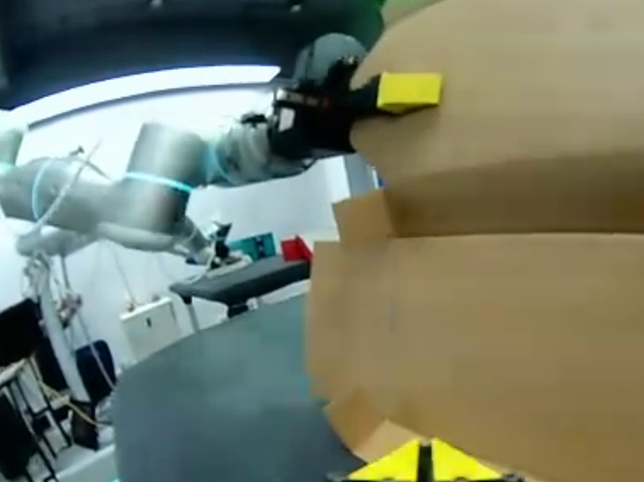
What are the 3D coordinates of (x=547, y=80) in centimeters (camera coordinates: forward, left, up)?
(14.7, -10.9, 9.1)

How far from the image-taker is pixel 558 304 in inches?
5.49

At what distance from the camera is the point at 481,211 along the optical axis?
0.191 m

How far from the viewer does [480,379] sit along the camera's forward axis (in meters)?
0.175

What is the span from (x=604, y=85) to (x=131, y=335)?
287.4 centimetres

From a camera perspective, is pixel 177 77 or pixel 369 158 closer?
pixel 369 158

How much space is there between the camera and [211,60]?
3.127 m

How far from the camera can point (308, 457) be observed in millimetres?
228

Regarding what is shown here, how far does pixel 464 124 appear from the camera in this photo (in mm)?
193

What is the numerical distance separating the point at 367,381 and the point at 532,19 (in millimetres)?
273

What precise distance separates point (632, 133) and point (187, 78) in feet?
10.958

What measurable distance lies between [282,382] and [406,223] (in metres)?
0.236

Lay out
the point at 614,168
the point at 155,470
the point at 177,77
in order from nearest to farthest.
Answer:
the point at 614,168, the point at 155,470, the point at 177,77

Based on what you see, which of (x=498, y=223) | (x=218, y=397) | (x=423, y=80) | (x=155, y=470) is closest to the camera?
(x=498, y=223)

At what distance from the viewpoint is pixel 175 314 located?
2.605 metres

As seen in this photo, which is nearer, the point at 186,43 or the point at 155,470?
the point at 155,470

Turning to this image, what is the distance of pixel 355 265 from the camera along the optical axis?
0.892 ft

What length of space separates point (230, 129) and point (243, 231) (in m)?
2.919

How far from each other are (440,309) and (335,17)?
161.91 inches

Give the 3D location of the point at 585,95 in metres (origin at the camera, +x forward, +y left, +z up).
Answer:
(0.129, -0.119, 0.079)

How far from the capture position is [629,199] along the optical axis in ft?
0.379

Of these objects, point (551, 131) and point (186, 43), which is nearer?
point (551, 131)

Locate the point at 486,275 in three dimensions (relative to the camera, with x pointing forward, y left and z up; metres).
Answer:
(0.178, -0.089, -0.018)
